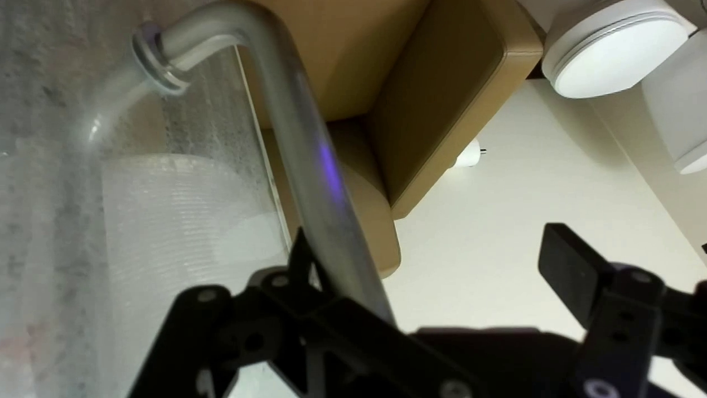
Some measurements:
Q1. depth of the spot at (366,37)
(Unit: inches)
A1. 34.0

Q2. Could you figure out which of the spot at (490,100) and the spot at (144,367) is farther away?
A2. spot at (490,100)

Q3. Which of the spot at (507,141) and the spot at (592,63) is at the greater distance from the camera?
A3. spot at (507,141)

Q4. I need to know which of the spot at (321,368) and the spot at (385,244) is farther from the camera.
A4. spot at (385,244)

